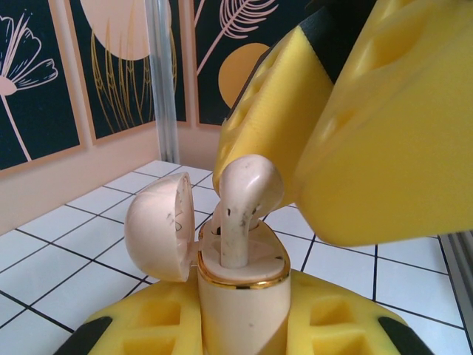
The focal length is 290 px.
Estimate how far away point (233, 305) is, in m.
0.060
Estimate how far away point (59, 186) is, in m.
0.595
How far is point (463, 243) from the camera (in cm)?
50.7
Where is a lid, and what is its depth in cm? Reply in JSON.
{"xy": [160, 225], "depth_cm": 6.2}
